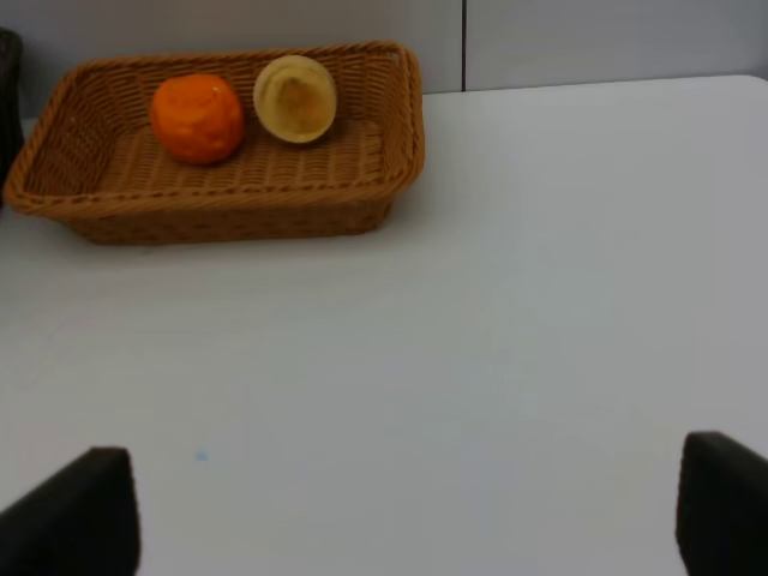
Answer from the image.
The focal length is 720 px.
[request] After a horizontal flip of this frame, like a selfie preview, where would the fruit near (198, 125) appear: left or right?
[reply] Right
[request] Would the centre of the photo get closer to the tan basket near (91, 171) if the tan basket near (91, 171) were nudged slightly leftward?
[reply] No
